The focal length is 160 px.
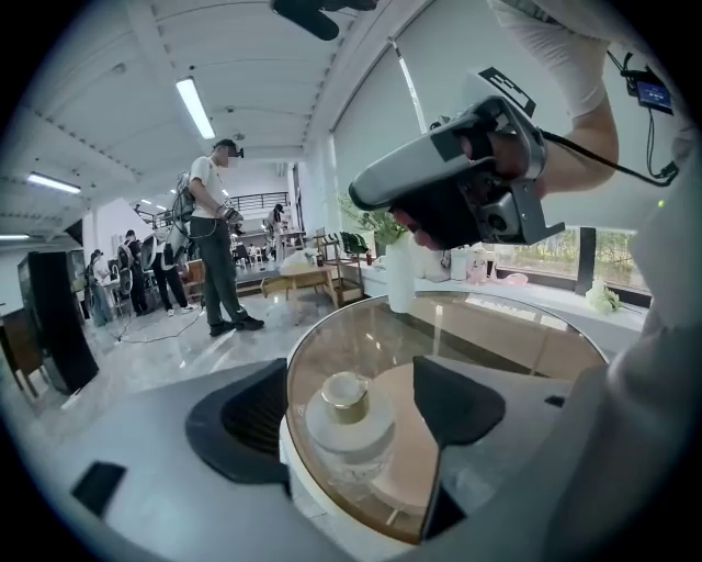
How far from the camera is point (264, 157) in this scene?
2745 millimetres

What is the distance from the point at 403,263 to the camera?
391 mm

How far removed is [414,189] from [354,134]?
2.357 meters

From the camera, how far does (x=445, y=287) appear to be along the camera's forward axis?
82.0cm

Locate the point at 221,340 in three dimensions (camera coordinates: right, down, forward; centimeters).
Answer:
(-114.9, 54.9, 117.2)

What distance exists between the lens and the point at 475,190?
0.108m

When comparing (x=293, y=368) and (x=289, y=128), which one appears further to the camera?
(x=289, y=128)

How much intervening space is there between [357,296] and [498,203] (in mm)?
1719

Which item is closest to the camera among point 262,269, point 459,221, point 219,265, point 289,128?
point 459,221

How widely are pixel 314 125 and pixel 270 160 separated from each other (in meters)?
1.302

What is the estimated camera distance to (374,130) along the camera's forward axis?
1366 millimetres

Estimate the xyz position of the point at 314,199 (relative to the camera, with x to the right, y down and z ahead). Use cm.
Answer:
(-76.8, -157.0, 307.7)

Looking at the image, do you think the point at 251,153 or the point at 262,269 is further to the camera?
the point at 262,269

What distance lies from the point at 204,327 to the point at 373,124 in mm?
2818

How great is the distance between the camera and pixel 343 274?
230.4 centimetres

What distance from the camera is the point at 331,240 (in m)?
1.615

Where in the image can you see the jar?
(348, 423)

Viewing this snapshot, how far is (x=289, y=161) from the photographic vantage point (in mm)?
3117
